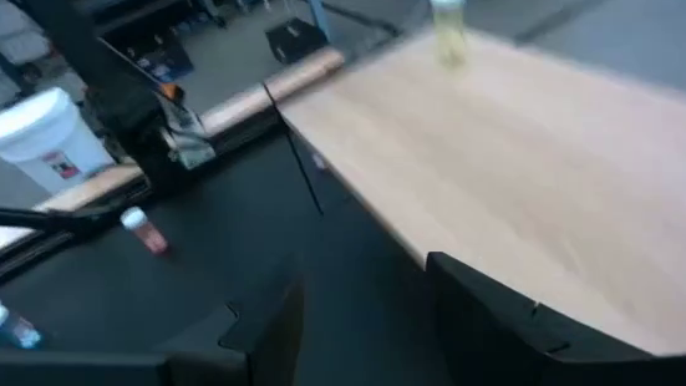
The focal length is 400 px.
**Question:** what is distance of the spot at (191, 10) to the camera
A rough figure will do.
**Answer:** Maybe 387 cm.

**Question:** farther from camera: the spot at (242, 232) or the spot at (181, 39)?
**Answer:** My answer is the spot at (181, 39).

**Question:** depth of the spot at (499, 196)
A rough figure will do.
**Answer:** Looks like 24 cm.

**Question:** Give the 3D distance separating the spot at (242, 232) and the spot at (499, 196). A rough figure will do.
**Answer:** ~34 cm

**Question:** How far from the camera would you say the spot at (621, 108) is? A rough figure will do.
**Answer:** 26 cm or so.

